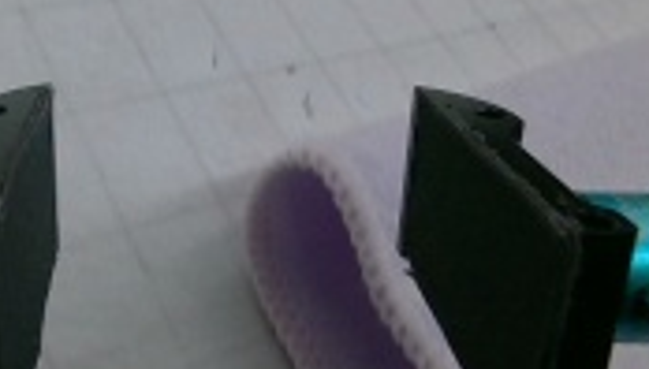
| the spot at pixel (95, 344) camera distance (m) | 0.117 |
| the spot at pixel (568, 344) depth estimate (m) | 0.078 |
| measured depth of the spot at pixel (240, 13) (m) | 0.171 |
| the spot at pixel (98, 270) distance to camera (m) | 0.123 |
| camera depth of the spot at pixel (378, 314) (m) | 0.117 |
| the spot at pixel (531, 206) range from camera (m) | 0.082 |
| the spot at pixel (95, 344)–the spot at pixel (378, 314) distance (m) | 0.041 |
